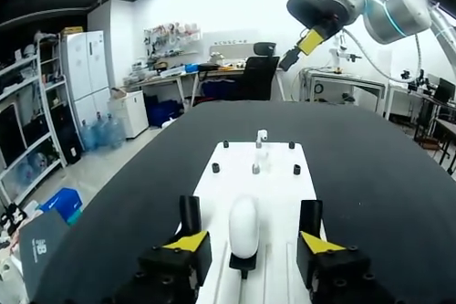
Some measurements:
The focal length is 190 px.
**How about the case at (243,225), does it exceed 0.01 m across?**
Yep.

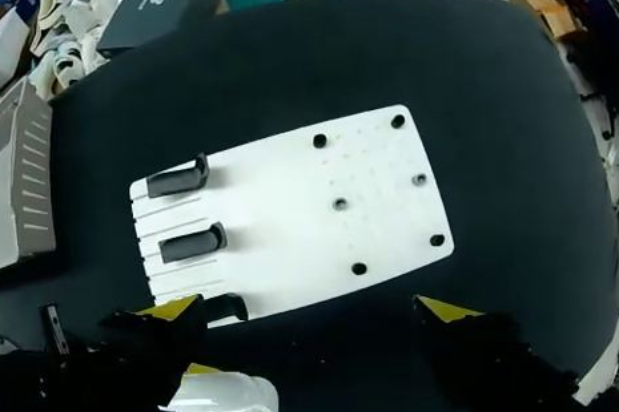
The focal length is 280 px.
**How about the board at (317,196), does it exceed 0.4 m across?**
Nope.

